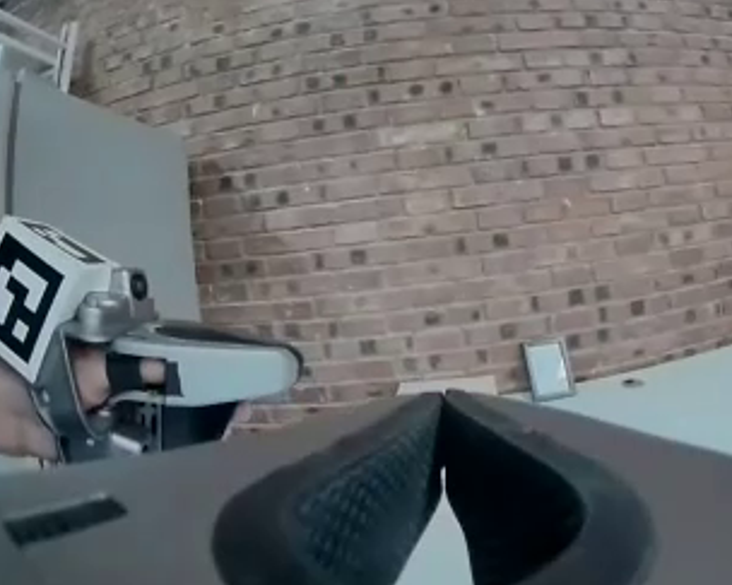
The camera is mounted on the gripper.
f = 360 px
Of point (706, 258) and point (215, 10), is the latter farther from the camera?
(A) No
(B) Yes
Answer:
B
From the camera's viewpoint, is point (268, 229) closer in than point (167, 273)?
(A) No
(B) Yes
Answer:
A
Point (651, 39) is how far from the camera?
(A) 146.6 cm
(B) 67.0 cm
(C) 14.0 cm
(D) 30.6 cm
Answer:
B
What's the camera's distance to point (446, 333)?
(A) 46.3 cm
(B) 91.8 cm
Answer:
B
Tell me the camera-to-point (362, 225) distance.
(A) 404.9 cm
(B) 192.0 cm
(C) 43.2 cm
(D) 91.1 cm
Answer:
D
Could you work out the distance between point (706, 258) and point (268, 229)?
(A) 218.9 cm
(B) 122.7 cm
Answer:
B
